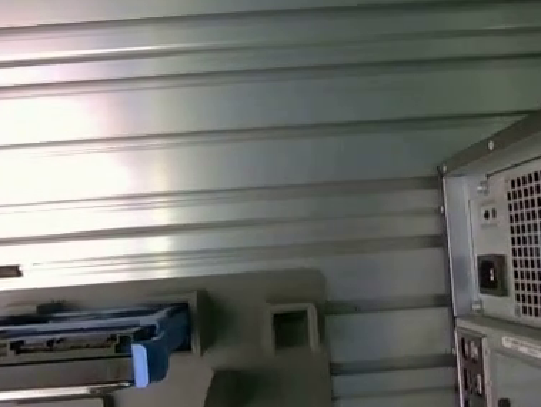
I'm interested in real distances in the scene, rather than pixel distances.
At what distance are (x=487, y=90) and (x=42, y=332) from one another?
0.32 metres

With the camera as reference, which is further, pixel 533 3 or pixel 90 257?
pixel 533 3

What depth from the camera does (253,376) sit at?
1.179 feet

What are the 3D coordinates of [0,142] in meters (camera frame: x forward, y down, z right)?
(0.377, -0.041, -0.180)

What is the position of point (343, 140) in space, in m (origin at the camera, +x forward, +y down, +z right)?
(0.384, -0.042, 0.049)

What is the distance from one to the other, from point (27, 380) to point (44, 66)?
0.794 feet

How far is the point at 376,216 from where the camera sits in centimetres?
37.9

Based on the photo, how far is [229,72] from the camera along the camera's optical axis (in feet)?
1.27

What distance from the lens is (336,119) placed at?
385 millimetres

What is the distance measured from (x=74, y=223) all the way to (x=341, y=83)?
20.2 centimetres

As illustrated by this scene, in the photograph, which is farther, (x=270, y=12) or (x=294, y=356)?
(x=270, y=12)

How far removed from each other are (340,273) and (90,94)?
20.5cm

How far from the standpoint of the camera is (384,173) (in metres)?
0.38

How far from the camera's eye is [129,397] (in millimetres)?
353

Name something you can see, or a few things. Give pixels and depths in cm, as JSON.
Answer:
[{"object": "disk", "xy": [23, 353], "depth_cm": 21.3}, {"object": "grey fixture", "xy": [237, 376], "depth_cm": 35.9}]

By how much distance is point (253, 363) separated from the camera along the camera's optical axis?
36.0cm

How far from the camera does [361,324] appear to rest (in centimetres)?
37.1

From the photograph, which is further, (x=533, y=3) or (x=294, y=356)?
(x=533, y=3)
